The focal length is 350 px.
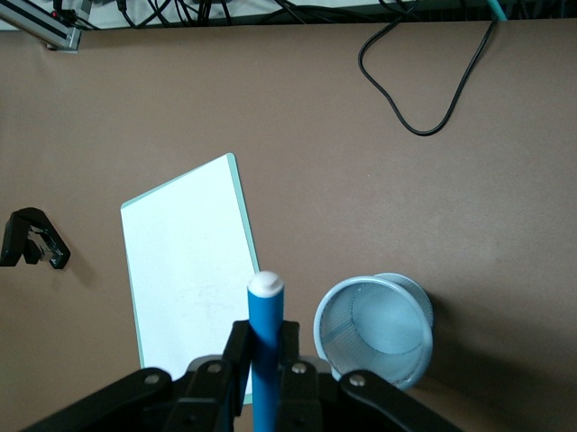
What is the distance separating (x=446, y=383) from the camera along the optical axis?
321 millimetres

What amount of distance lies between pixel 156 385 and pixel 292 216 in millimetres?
313

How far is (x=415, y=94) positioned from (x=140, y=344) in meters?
0.483

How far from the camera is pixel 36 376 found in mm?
598

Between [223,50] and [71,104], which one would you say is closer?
[223,50]

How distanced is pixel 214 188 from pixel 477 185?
12.29 inches

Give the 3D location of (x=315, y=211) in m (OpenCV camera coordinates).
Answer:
(0.029, -0.008, 0.401)

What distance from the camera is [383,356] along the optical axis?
333mm

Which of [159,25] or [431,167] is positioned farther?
[159,25]

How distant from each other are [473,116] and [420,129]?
5.0 centimetres

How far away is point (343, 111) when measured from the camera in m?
0.399

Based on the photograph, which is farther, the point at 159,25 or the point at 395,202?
the point at 159,25

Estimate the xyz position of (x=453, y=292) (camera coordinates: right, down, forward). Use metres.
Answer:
(0.154, 0.071, 0.327)

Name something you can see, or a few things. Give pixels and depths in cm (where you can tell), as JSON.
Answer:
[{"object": "blue marker", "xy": [265, 329], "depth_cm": 15.0}, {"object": "mesh cup", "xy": [374, 329]}]

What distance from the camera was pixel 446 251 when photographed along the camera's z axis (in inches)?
13.14

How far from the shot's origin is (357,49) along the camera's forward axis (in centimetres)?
40.1

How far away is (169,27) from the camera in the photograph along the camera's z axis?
1.814ft

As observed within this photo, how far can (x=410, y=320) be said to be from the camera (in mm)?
334
